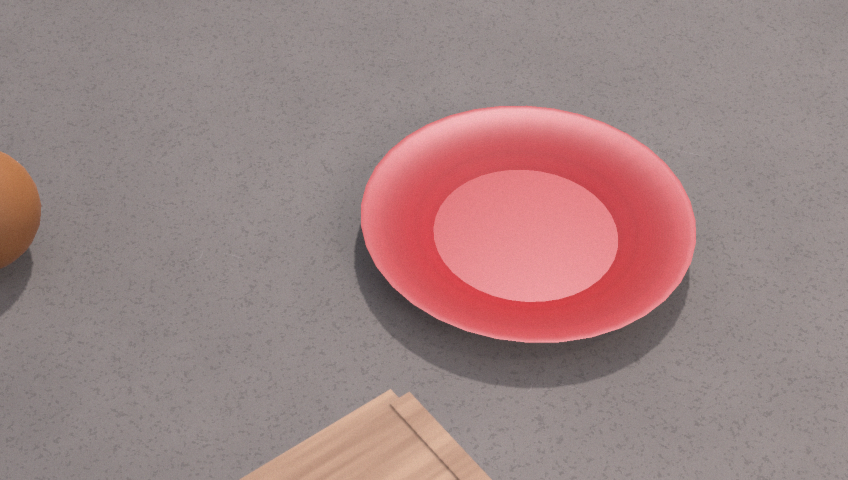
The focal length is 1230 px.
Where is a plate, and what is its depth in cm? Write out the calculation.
Location: (528, 224)
Edge pixels: (361, 224), (695, 224)
Apparent size = 695 - 361 = 334 px
Actual size ≈ 15.3 cm
Depth = focal length * actual size / apparent size = 1230 * 15.3 / 334 = 56.3 cm
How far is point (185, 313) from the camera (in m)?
0.54
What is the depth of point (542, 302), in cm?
54.5
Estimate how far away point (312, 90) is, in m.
0.65
